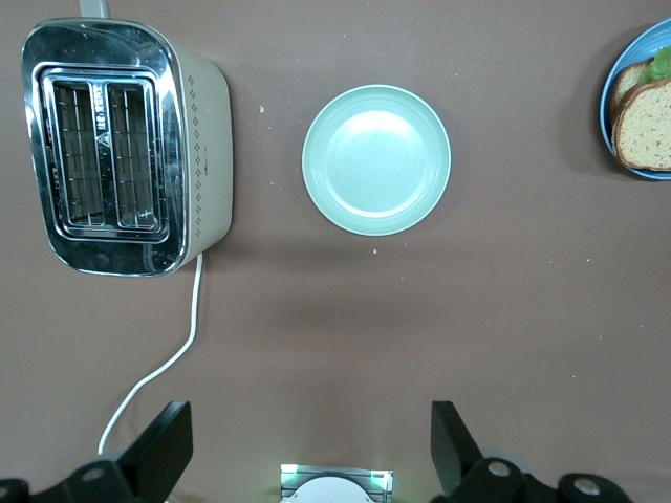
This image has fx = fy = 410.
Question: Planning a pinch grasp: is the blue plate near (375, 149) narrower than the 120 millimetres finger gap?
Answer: no

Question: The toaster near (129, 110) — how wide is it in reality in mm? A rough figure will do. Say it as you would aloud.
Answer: two hundred seventeen millimetres

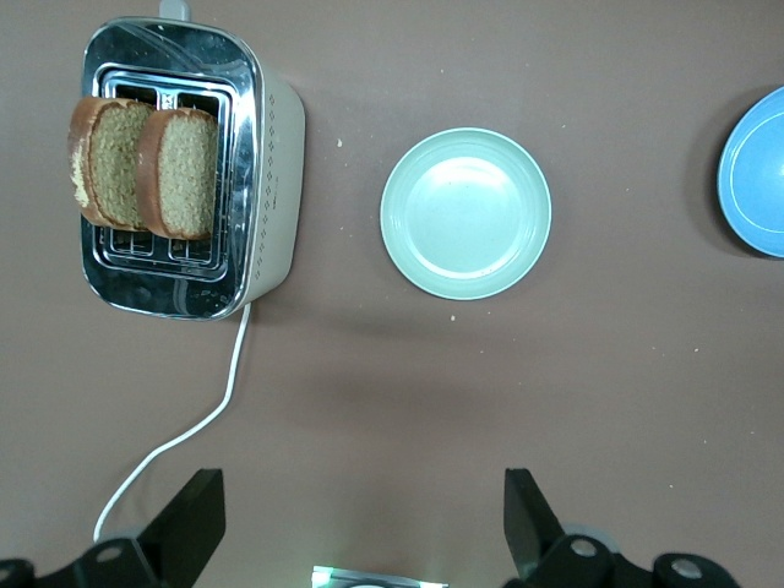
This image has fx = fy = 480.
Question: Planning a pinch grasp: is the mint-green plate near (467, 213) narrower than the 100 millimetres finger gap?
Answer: no

